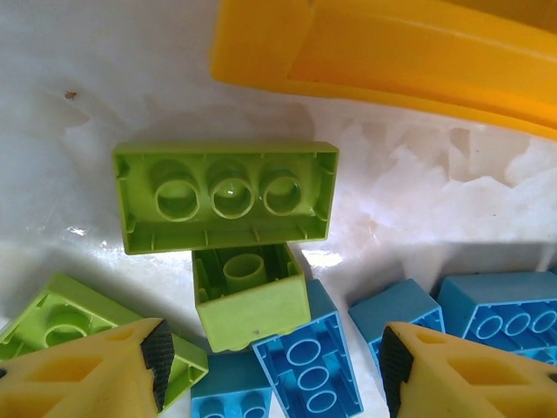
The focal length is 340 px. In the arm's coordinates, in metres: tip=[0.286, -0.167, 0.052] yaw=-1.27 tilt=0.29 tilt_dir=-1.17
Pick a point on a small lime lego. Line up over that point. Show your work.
Small lime lego: pixel (251, 300)
Going straight down, the gripper lands at: (268, 318)
Offset right in the picture ≈ -0.005 m
Offset up in the picture ≈ 0.008 m
Picture right, in the arm's axes = (cos(yaw), sin(yaw)) = (cos(-1.27), sin(-1.27)) = (0.296, -0.955)
Picture up, in the arm's axes = (-sin(yaw), cos(yaw)) = (0.955, 0.296)
Move = offset right * picture right + offset up * picture up = -0.005 * (0.296, -0.955) + 0.008 * (0.955, 0.296) = (0.006, 0.007) m
Goal = tip + move = (0.286, -0.167) + (0.006, 0.007) = (0.292, -0.160) m
Length of the move = sqrt(0.006^2 + 0.007^2) = 0.009 m
Lined up before the move (within 0.02 m)? 0.009 < 0.02, so yes
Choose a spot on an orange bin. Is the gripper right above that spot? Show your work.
Orange bin: pixel (392, 52)
Going straight down, the gripper lands at: (268, 318)
Offset right in the picture ≈ 0.024 m
Offset up in the picture ≈ 0.071 m
Picture right, in the arm's axes = (cos(yaw), sin(yaw)) = (cos(-1.27), sin(-1.27)) = (0.296, -0.955)
Picture up, in the arm's axes = (-sin(yaw), cos(yaw)) = (0.955, 0.296)
Move = offset right * picture right + offset up * picture up = 0.024 * (0.296, -0.955) + 0.071 * (0.955, 0.296) = (0.075, -0.002) m
Goal = tip + move = (0.286, -0.167) + (0.075, -0.002) = (0.361, -0.169) m
Length of the move = sqrt(0.075^2 + (-0.002)^2) = 0.075 m
Lined up (within 0.02 m)? 0.075 >= 0.02, so no
